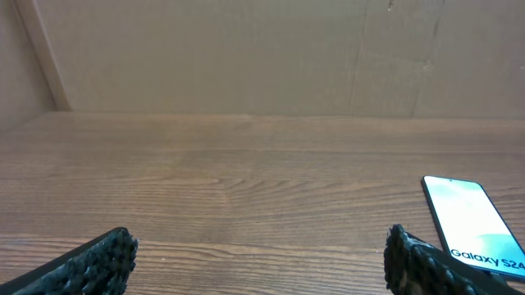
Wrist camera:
Hand frame: the phone's up/down offset from the tool axis, in centimeters? Format: JSON Use signs: + is down.
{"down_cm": 14.9}
What is the lateral distance, with direction, from the gripper tips to the phone, in centimeters? Format: JSON Use signs: + is right.
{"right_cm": 23.8}
Distance from the jaw tips to the phone along the approach axis, in centimeters? Format: JSON
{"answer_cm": 14.4}
